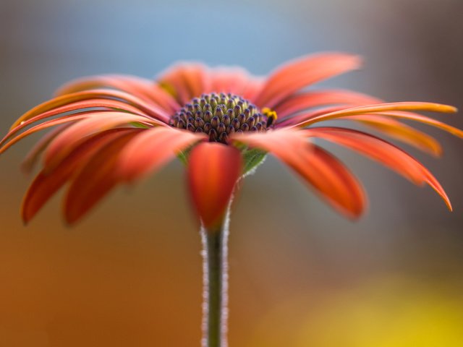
> how big is the flower disc florets lengthwise
around 1.6 cm
> Straight-line distance, the flower petal at column 392, row 113 to the green sepal at column 252, row 160?
around 2.1 cm
